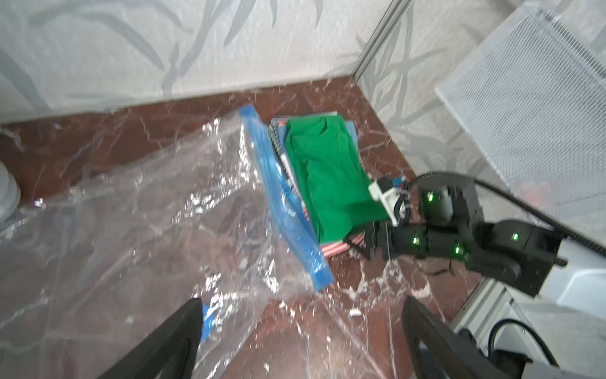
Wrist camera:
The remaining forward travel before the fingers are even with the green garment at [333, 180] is 35.4 centimeters.
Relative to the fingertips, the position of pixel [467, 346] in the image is lower.
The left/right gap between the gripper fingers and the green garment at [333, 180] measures 6.9 centimeters right.
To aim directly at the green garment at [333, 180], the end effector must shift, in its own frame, down.
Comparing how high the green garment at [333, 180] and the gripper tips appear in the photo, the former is higher.
